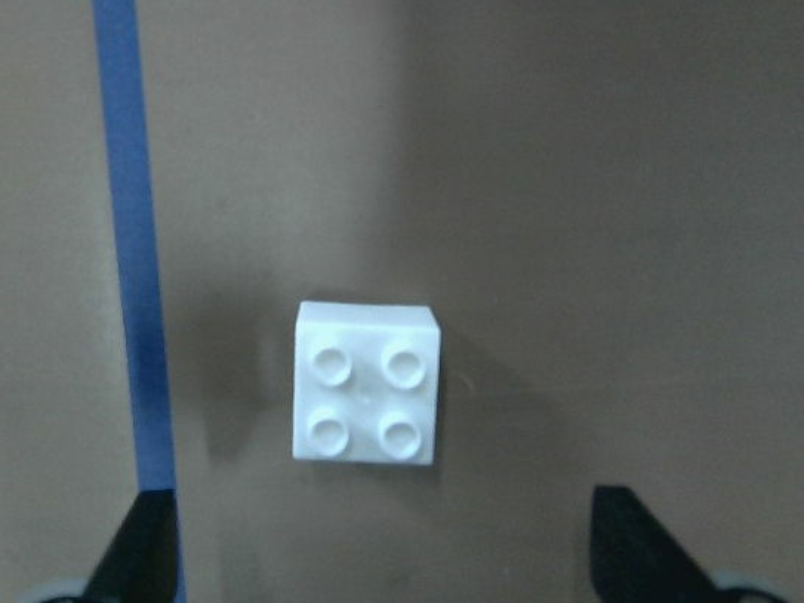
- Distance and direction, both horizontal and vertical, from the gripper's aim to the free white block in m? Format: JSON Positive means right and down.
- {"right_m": -0.005, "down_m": -0.033}
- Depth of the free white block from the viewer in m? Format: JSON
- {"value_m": 0.157}
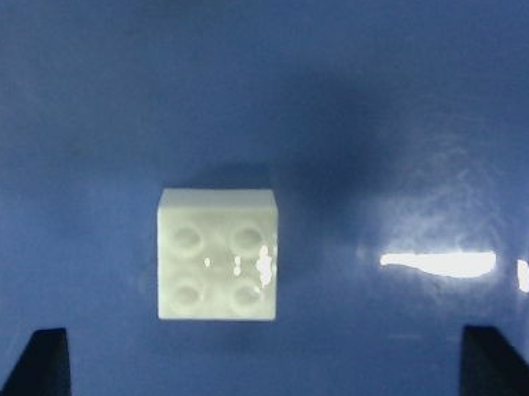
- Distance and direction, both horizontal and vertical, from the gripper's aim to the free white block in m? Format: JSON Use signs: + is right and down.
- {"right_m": -0.012, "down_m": -0.020}
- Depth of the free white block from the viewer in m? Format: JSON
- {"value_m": 0.176}
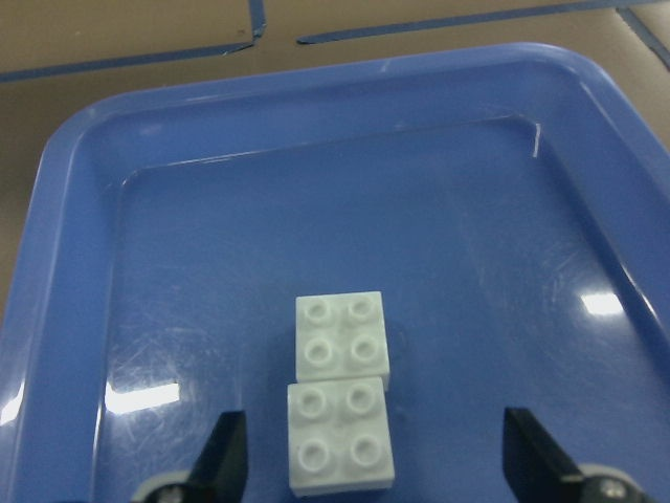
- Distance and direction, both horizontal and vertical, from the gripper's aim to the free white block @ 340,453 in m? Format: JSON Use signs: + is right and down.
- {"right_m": -0.011, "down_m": 0.005}
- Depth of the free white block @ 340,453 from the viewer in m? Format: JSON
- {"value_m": 0.153}
